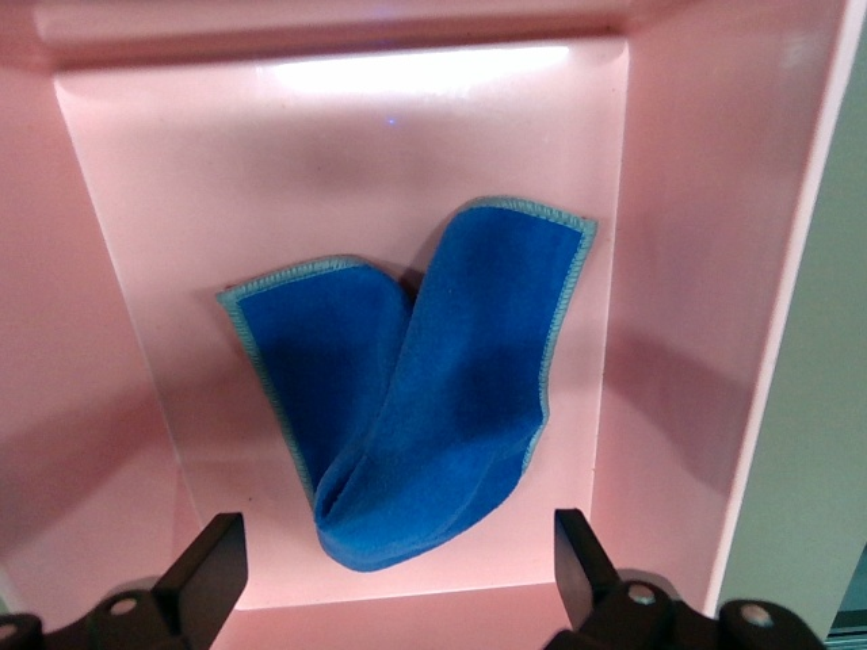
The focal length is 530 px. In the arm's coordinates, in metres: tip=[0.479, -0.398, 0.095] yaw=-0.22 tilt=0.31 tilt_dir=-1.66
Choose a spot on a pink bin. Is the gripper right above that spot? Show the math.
Pink bin: pixel (194, 145)
Spot straight below the gripper: (402, 409)
Gap right in the picture ~ -0.078 m
Gap up in the picture ~ 0.103 m
Picture right, in the arm's axes = (cos(yaw), sin(yaw)) = (cos(-0.22), sin(-0.22)) = (0.976, -0.218)
Picture up, in the arm's axes = (-sin(yaw), cos(yaw)) = (0.218, 0.976)
Move = gap right * picture right + gap up * picture up = -0.078 * (0.976, -0.218) + 0.103 * (0.218, 0.976) = (-0.054, 0.118) m
Target = tip + move = (0.479, -0.398) + (-0.054, 0.118) = (0.425, -0.280) m
Distance to move = sqrt((-0.054)**2 + 0.118**2) = 0.130 m
Lined up (within 0.02 m)? 0.130 >= 0.02, so no
